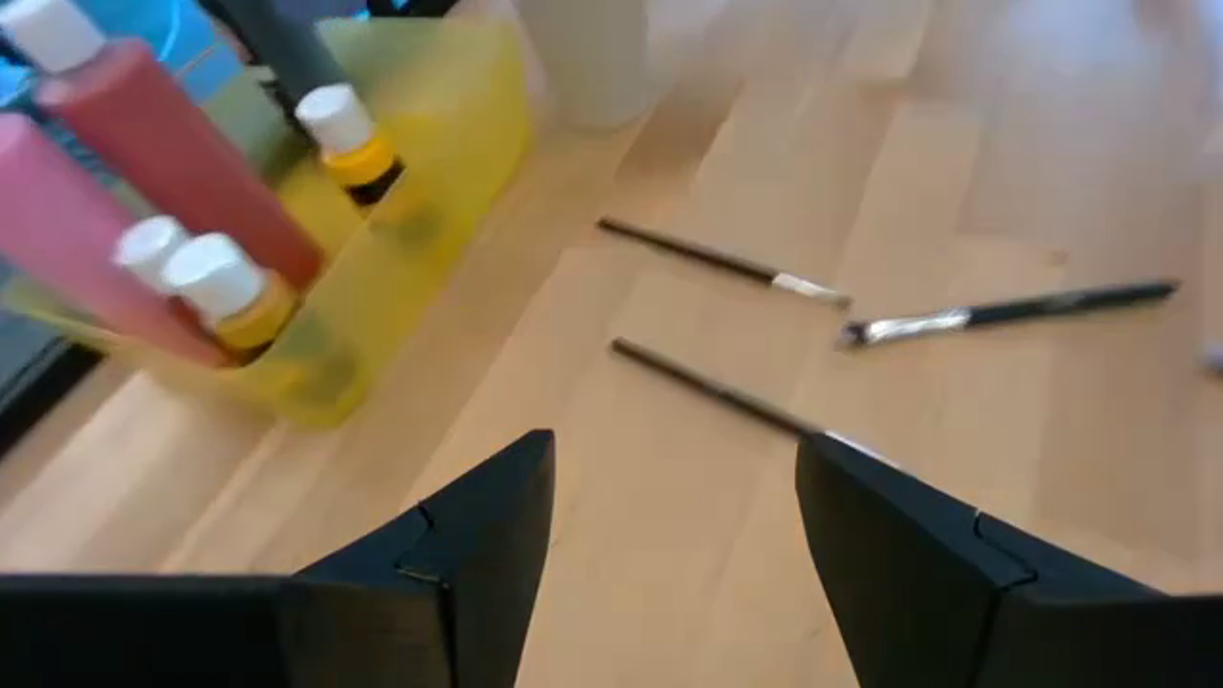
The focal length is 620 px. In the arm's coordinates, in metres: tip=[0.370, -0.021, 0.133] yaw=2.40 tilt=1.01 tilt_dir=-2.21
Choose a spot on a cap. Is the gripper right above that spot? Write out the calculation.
Cap: pixel (211, 274)
Spot straight below the gripper: (706, 638)
Gap right in the picture ≈ -0.172 m
Gap up in the picture ≈ 0.111 m
Picture right, in the arm's axes = (cos(yaw), sin(yaw)) = (cos(2.40), sin(2.40)) = (-0.737, 0.675)
Picture up, in the arm's axes = (-sin(yaw), cos(yaw)) = (-0.675, -0.737)
Move = gap right · picture right + gap up · picture up = -0.172 · (-0.737, 0.675) + 0.111 · (-0.675, -0.737) = (0.052, -0.198) m
Goal = tip + move = (0.370, -0.021) + (0.052, -0.198) = (0.422, -0.219) m
Length of the move = √(0.052² + (-0.198)²) = 0.205 m
Lined up (within 0.02 m)? 0.205 ≥ 0.02, so no
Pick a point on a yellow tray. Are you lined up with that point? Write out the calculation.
Yellow tray: pixel (434, 69)
Spot straight below the gripper: (706, 638)
Gap right in the picture ≈ -0.148 m
Gap up in the picture ≈ 0.342 m
Picture right, in the arm's axes = (cos(yaw), sin(yaw)) = (cos(2.40), sin(2.40)) = (-0.737, 0.675)
Picture up, in the arm's axes = (-sin(yaw), cos(yaw)) = (-0.675, -0.737)
Move = gap right · picture right + gap up · picture up = -0.148 · (-0.737, 0.675) + 0.342 · (-0.675, -0.737) = (-0.122, -0.352) m
Goal = tip + move = (0.370, -0.021) + (-0.122, -0.352) = (0.248, -0.373) m
Length of the move = √((-0.122)² + (-0.352)²) = 0.373 m
Lined up (within 0.02 m)? 0.373 ≥ 0.02, so no
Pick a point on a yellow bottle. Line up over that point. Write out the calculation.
Yellow bottle: pixel (364, 163)
Spot straight below the gripper: (706, 638)
Gap right in the picture ≈ -0.144 m
Gap up in the picture ≈ 0.200 m
Picture right, in the arm's axes = (cos(yaw), sin(yaw)) = (cos(2.40), sin(2.40)) = (-0.737, 0.675)
Picture up, in the arm's axes = (-sin(yaw), cos(yaw)) = (-0.675, -0.737)
Move = gap right · picture right + gap up · picture up = -0.144 · (-0.737, 0.675) + 0.200 · (-0.675, -0.737) = (-0.029, -0.245) m
Goal = tip + move = (0.370, -0.021) + (-0.029, -0.245) = (0.341, -0.266) m
Length of the move = √((-0.029)² + (-0.245)²) = 0.247 m
Lined up before the move (within 0.02 m)? 0.247 ≥ 0.02, so no
